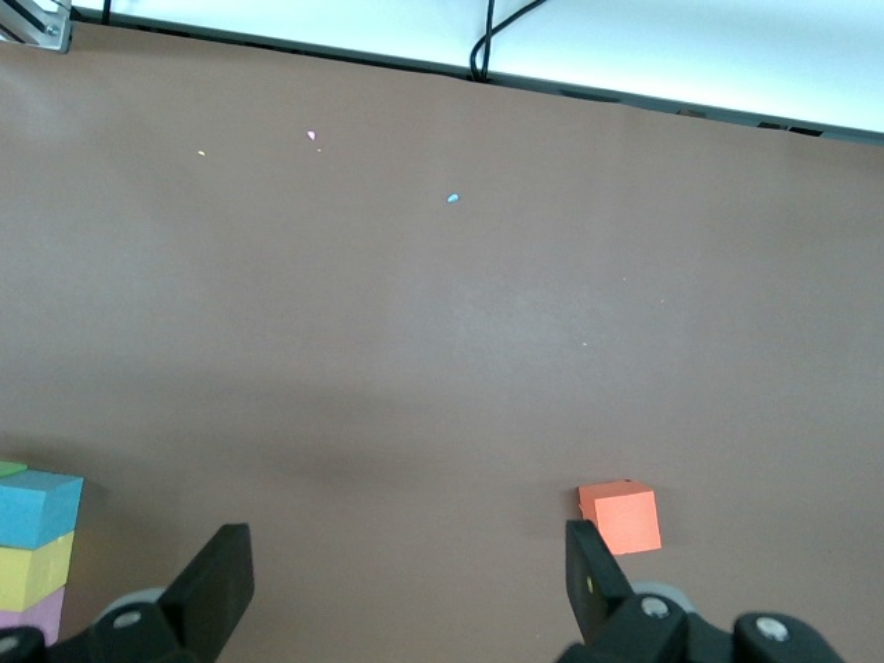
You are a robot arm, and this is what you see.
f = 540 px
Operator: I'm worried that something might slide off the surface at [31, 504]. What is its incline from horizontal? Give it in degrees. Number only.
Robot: 15
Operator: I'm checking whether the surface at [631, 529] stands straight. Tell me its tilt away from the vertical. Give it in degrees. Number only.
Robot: 88
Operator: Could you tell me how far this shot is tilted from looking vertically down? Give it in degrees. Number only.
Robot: 2
